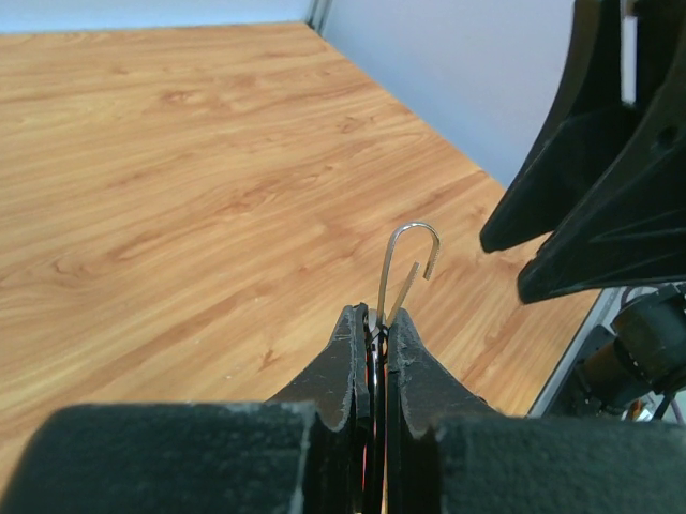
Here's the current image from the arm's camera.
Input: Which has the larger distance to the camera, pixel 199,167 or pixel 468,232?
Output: Pixel 468,232 is more distant.
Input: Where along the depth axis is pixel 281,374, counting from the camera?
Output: Its depth is about 0.395 metres.
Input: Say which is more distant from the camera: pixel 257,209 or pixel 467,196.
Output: Pixel 467,196 lies farther out.
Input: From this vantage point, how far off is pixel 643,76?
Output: I'd estimate 0.179 metres.
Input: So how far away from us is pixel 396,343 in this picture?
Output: About 0.108 metres from the camera.
